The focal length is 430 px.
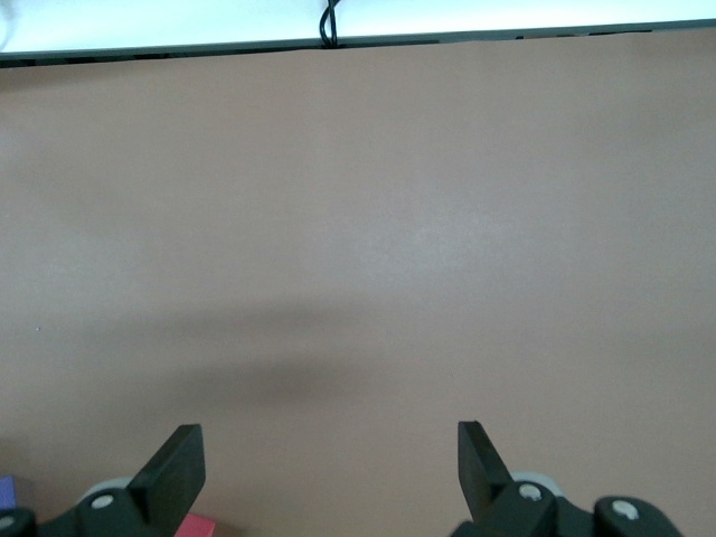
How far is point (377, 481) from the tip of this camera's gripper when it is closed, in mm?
420

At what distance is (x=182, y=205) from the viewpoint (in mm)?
538

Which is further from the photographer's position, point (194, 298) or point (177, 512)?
point (194, 298)

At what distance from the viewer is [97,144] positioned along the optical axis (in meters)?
0.541

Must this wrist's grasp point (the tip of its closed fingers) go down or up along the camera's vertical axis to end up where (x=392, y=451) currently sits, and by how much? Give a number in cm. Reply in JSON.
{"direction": "down", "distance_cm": 16.3}

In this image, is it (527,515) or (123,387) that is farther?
(123,387)

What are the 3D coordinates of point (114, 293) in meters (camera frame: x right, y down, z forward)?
(-0.308, 0.029, 0.538)

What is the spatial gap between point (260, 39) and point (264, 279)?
0.296 metres

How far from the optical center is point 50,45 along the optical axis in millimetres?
534

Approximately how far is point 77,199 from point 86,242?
0.055m

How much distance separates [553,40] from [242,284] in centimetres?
49.2

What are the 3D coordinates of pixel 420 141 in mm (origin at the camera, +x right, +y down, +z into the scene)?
(73, -160, 536)

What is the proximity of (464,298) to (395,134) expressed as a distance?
8.65 inches

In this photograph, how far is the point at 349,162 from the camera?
0.537m

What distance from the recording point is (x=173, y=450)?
0.418ft

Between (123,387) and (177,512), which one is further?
(123,387)

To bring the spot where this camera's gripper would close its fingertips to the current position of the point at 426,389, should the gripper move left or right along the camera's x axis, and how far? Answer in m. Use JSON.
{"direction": "right", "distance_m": 0.092}

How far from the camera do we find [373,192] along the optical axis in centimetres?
53.6

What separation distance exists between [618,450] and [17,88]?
0.877 metres

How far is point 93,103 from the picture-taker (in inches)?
21.33

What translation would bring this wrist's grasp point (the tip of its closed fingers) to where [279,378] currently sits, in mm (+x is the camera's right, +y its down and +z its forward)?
(-90, 74, 370)

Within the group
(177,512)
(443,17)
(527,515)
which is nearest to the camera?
(527,515)

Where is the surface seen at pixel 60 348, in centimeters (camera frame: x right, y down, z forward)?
(-37.6, 9.8, 53.8)

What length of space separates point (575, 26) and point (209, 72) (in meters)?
0.459

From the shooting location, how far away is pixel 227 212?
1.764ft

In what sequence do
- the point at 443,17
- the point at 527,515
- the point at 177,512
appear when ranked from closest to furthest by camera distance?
the point at 527,515 < the point at 177,512 < the point at 443,17

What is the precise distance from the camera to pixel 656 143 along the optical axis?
0.531 meters
